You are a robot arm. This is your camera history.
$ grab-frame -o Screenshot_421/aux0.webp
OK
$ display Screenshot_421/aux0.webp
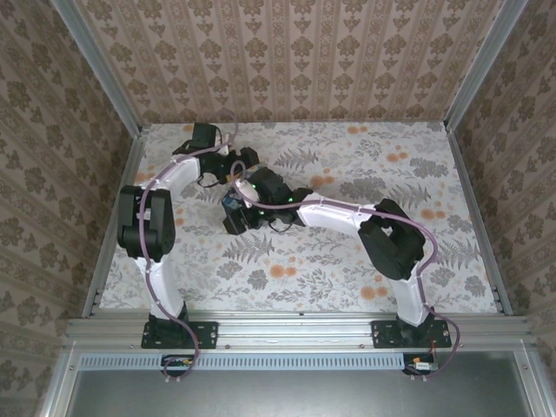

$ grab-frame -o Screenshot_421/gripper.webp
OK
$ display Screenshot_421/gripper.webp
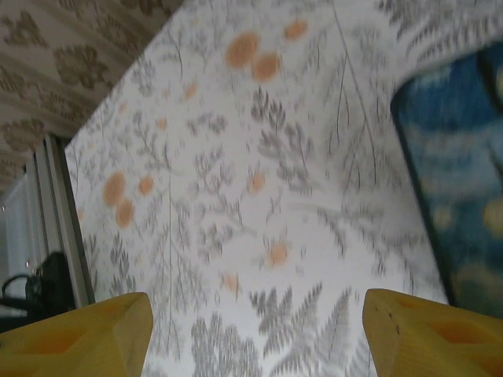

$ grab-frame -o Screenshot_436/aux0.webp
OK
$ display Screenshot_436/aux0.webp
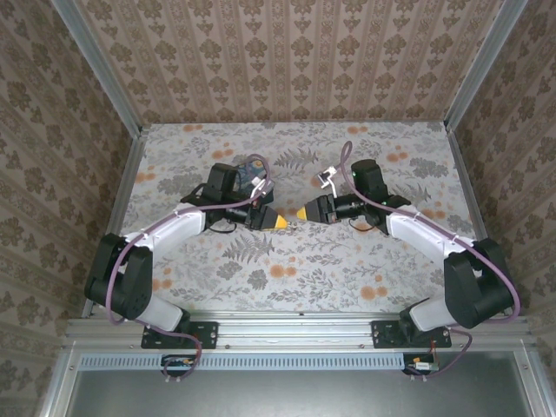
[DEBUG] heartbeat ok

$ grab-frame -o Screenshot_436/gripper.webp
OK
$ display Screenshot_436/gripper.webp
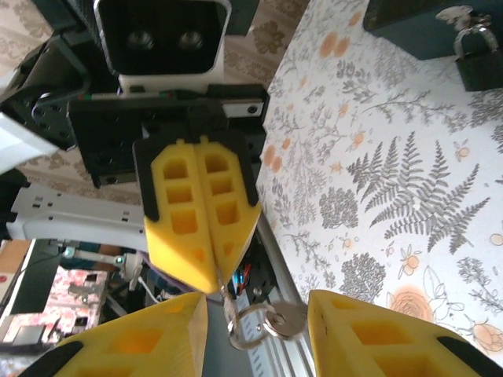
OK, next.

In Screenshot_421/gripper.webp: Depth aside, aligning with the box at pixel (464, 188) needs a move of 7 centimeters right and 3 centimeters up.
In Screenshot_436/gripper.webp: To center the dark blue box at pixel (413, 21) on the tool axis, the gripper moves 12 centimeters right and 9 centimeters up.
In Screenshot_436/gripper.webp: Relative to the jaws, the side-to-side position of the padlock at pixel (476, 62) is 17 centimeters right.
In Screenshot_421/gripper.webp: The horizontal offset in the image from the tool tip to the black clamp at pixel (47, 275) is 23 centimeters left.
